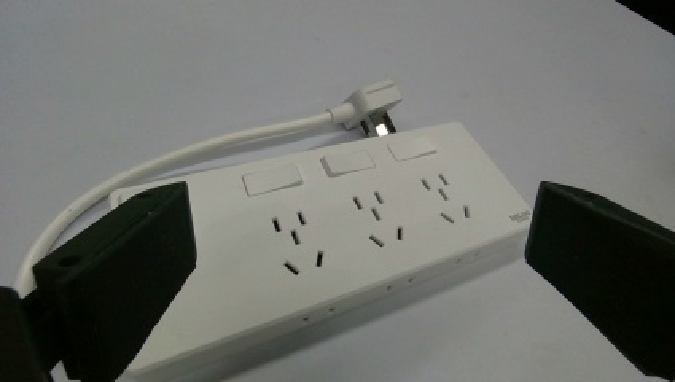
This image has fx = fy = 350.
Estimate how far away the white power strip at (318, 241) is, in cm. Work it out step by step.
Real span ~ 8.8 cm
Edge pixels: (299, 152), (334, 314)
Span in the image = sqrt((334 - 299)**2 + (314 - 152)**2) = 166 px
Distance from the camera = focal length * real span / span in the image = 350 * 8.8 / 166 = 18.6 cm
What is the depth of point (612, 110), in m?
0.323
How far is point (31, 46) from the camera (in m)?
0.244
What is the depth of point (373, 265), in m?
0.163
